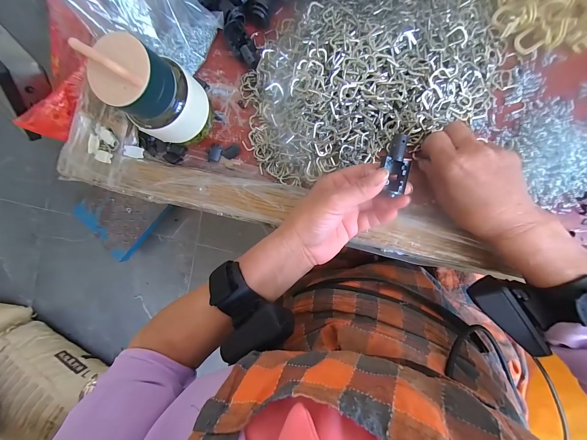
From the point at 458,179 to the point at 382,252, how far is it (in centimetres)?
10.3

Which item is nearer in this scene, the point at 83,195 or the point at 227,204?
the point at 227,204

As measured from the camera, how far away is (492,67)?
0.263 metres

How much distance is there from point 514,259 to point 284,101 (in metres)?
0.253

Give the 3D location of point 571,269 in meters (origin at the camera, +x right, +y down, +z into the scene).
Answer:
(0.202, 0.036, 0.184)

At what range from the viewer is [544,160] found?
247 mm

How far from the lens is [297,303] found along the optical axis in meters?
0.315

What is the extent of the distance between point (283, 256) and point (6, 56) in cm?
60.1

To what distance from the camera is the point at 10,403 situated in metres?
1.016

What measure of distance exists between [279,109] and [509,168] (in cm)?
21.9

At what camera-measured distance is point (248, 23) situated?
30.7 centimetres

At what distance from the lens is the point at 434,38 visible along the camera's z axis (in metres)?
0.240

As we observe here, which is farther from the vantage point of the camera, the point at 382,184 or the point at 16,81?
the point at 16,81

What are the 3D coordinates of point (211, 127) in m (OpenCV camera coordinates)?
(-0.103, -0.116, 0.316)

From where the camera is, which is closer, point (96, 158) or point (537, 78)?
point (537, 78)

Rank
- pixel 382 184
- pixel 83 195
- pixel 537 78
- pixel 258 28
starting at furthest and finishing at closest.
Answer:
pixel 83 195, pixel 258 28, pixel 537 78, pixel 382 184

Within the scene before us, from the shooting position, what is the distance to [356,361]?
0.165m

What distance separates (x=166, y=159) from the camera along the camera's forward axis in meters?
0.324

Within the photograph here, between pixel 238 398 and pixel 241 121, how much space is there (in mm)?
282

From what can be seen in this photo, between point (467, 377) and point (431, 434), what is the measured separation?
16.4 centimetres

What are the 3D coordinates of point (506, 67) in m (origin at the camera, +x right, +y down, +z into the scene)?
(0.222, -0.159, 0.263)

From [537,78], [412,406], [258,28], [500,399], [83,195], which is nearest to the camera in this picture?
[412,406]

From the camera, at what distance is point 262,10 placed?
0.289 m
